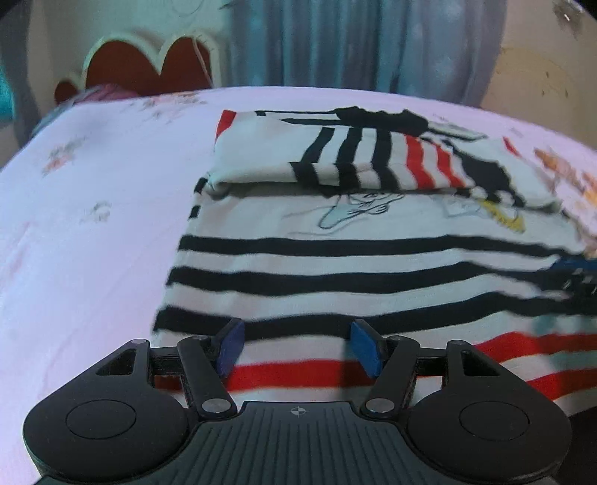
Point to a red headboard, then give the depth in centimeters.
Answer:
(149, 63), 114.8 centimeters

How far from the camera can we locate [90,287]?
0.172 meters

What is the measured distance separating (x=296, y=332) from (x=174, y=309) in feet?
0.257

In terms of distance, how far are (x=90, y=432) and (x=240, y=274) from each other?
0.478ft

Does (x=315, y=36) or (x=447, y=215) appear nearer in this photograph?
(x=447, y=215)

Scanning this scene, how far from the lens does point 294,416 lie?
0.058 m

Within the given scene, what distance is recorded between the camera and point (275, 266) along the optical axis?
0.188 metres

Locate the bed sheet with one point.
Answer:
[93, 186]

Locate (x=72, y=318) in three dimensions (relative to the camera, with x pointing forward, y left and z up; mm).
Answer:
(152, 166, -45)

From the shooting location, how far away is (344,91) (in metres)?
0.477

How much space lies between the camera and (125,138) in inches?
13.63

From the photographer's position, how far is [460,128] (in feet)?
1.283

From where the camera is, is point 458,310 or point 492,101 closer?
point 458,310

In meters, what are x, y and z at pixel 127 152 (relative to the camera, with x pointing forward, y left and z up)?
(0.310, 0.233, 0.144)

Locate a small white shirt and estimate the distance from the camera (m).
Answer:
[335, 223], 0.218 m

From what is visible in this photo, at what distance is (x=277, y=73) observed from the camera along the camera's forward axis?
49.39 inches

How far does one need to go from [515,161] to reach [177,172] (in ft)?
1.524

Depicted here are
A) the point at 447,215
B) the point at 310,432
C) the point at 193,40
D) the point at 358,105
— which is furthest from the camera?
the point at 193,40

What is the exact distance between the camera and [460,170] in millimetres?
273

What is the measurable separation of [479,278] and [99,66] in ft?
6.687
